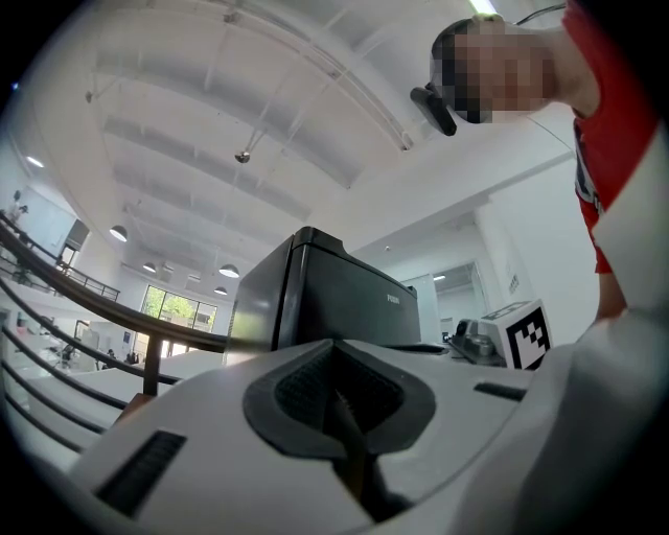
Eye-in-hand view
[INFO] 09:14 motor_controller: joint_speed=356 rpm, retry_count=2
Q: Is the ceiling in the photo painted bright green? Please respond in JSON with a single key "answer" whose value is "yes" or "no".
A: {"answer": "no"}
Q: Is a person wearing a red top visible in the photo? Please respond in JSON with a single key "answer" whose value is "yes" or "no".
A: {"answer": "yes"}
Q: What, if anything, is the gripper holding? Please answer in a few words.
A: Nothing that can be seen.
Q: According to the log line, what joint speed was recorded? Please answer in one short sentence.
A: The recorded joint speed was 356 rpm.
Q: Could you work out the distance between the spot at (370,159) and the spot at (336,297)?
A: Approximately 2.92 m
